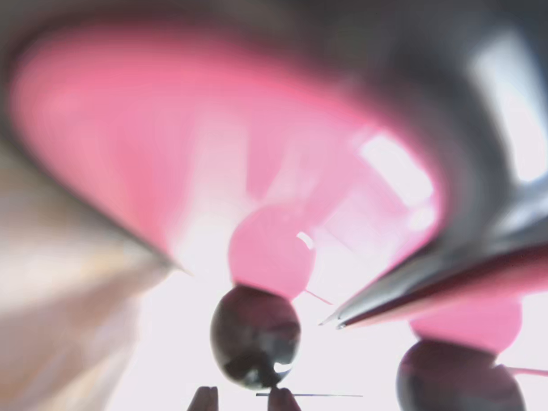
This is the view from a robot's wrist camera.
From the current fingertip position, the black knob near [254, 344] is reached by moving 0.6 centimeters right, 2.2 centimeters up and 0.3 centimeters back.
